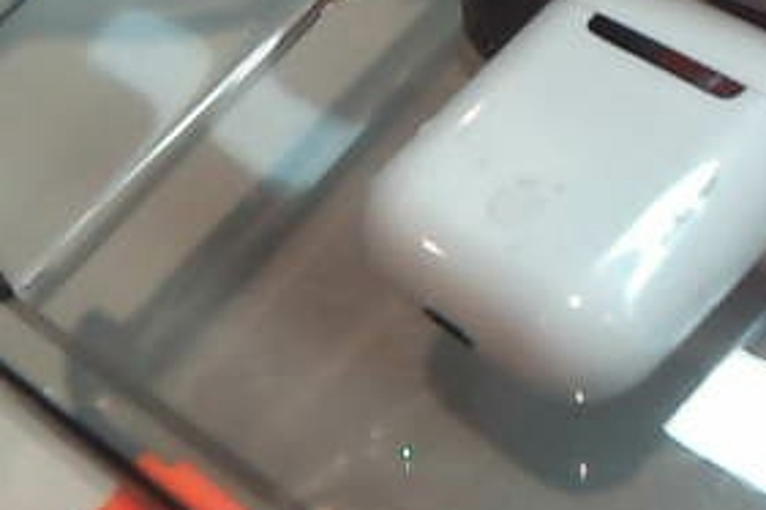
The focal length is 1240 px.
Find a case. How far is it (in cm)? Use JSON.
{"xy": [609, 178], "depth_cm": 14.4}
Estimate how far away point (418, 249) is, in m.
0.150
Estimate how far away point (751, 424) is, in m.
0.207
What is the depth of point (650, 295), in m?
0.139
